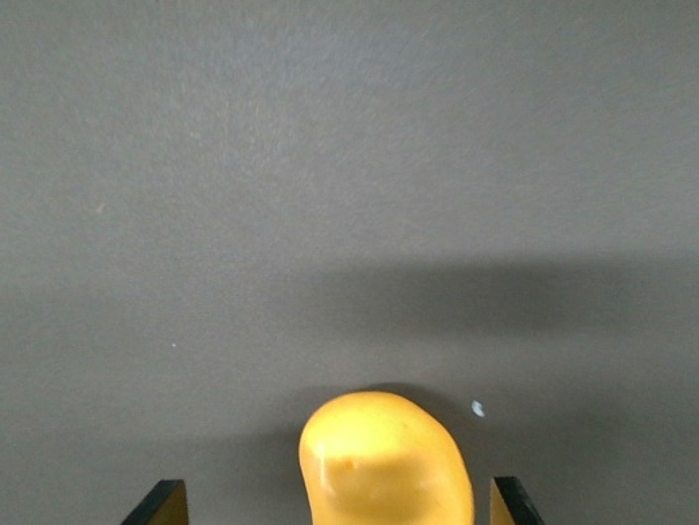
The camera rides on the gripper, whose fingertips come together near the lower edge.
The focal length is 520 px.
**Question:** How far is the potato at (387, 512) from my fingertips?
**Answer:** 2.1 cm.

